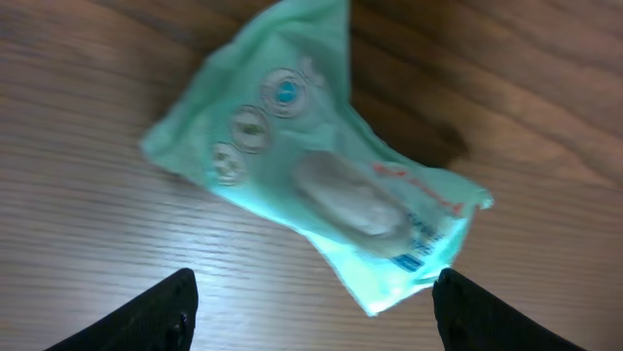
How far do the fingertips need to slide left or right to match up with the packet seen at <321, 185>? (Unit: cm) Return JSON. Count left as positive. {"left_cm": -0.3}
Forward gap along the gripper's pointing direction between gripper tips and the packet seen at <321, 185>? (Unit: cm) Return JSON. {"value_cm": 2.0}
